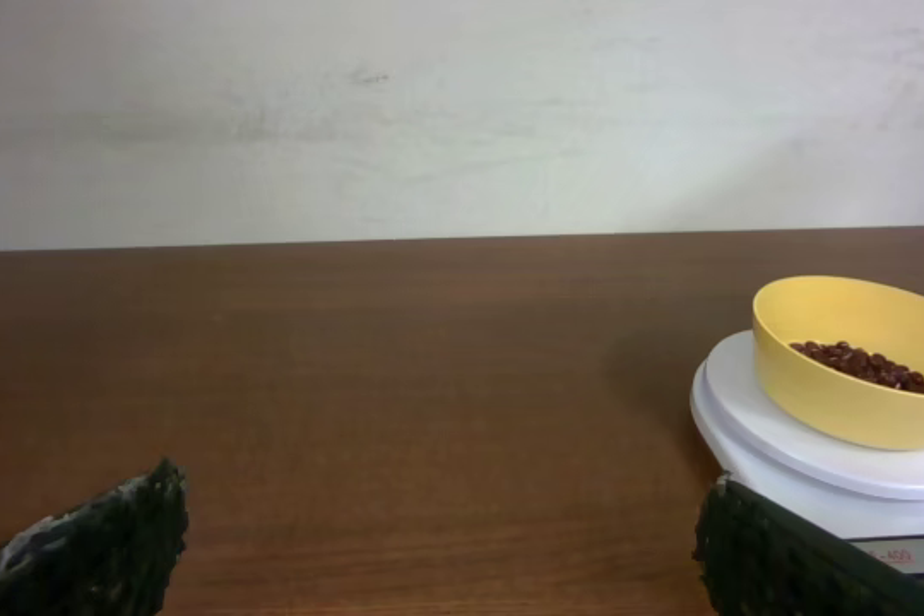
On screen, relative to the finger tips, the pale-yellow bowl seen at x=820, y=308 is higher.
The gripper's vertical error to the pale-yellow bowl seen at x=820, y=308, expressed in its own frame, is 8 centimetres down.
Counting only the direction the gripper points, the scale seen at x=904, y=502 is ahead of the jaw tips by 13 centimetres.
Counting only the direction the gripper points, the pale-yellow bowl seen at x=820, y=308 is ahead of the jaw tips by 24 centimetres.
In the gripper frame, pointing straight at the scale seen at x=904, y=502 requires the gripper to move down.
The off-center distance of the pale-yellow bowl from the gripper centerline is 24 centimetres to the right.
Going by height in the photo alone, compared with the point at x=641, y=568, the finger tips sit higher.
